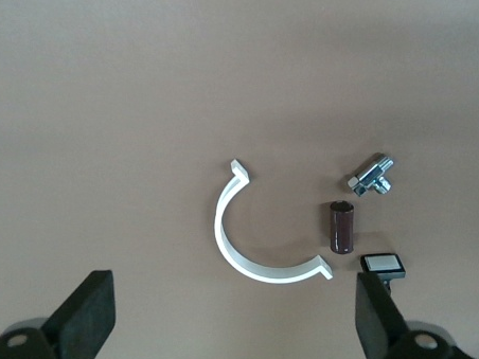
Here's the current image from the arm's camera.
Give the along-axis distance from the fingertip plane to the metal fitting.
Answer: About 328mm
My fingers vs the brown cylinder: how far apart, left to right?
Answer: 111mm right
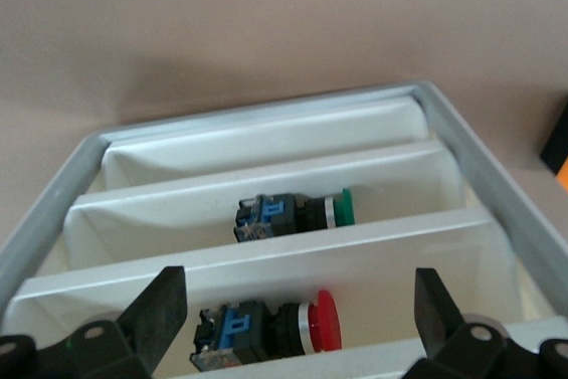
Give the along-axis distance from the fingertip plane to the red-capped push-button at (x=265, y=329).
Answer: About 44mm
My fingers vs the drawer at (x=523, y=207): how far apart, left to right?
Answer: 112mm right
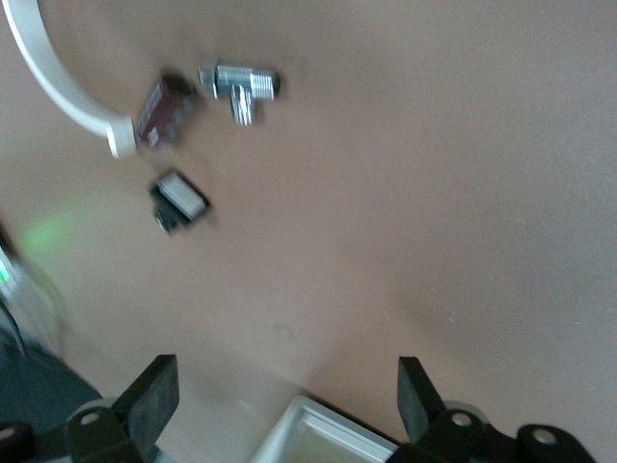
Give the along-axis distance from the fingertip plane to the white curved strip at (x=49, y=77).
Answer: About 177mm
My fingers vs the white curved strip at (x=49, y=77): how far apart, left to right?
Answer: 220mm left
